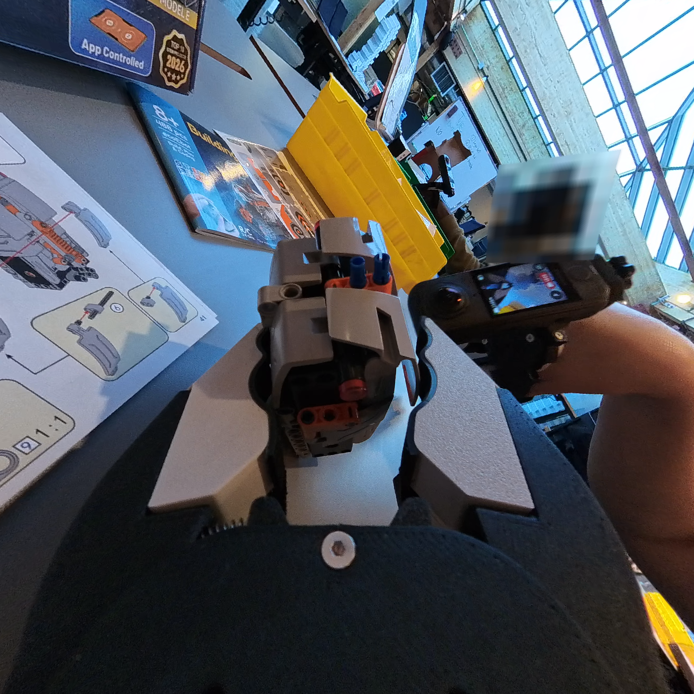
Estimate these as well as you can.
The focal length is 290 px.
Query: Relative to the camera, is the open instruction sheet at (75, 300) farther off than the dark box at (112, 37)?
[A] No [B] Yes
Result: A
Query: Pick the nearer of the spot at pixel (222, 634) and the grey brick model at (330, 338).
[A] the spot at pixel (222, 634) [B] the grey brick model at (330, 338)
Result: A
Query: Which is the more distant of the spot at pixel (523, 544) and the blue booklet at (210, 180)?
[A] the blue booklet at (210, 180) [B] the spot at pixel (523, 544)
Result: A
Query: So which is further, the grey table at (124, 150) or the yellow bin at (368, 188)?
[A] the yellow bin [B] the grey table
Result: A
